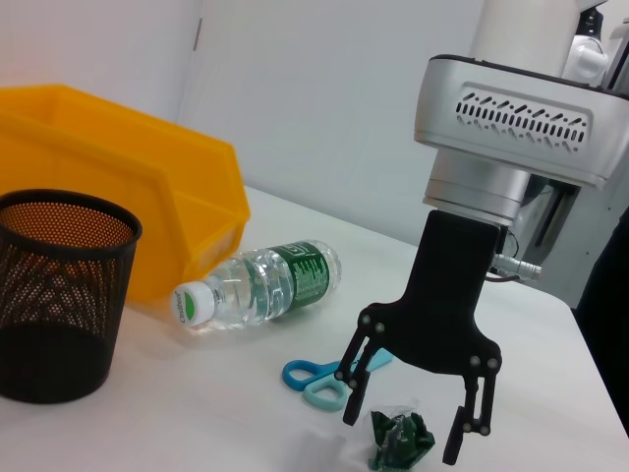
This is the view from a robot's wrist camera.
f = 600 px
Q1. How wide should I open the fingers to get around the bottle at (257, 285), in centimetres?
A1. About 5.9 centimetres across.

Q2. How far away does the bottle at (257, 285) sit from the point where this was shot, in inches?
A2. Around 18.7 inches.

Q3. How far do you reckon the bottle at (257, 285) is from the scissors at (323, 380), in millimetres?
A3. Around 90 millimetres, point to point.

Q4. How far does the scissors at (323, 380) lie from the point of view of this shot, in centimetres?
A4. It's about 44.7 centimetres away.

